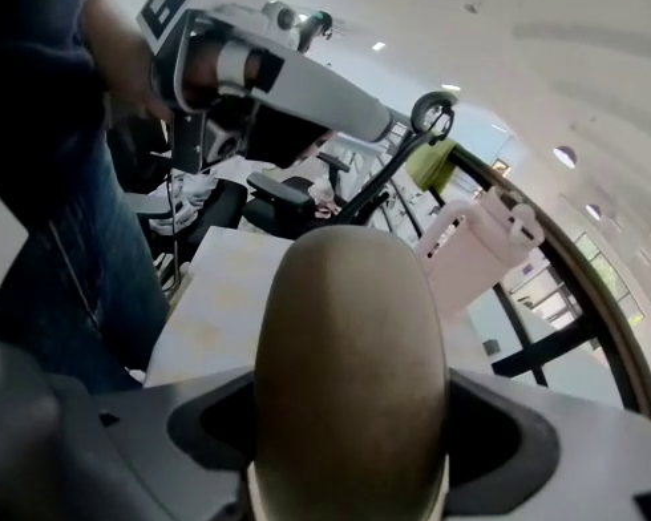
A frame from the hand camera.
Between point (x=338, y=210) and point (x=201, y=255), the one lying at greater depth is point (x=338, y=210).
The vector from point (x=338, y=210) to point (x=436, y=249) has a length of 87.6 cm.
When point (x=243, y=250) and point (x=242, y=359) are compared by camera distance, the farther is point (x=243, y=250).
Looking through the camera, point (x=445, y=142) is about 73.2 cm away.
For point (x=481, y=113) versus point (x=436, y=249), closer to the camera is point (x=436, y=249).
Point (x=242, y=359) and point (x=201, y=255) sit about 19.2 cm from each other.
